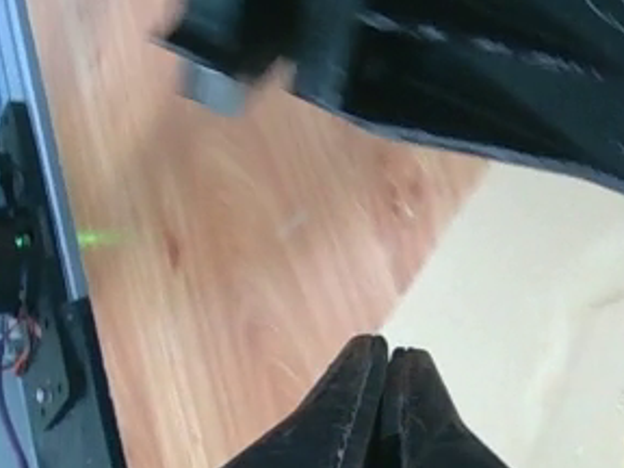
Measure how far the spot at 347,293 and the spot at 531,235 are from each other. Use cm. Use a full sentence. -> The distance from the spot at 347,293 to the spot at 531,235 is 8.9 cm.
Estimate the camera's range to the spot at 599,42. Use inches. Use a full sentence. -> The distance between the lens and the spot at 599,42 is 6.2 in.
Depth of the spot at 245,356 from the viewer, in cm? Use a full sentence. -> The spot at 245,356 has a depth from the camera of 37.0 cm.
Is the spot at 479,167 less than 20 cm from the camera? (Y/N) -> N
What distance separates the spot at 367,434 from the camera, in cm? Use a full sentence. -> The spot at 367,434 has a depth from the camera of 10.1 cm.
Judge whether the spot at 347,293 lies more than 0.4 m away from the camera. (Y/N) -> N
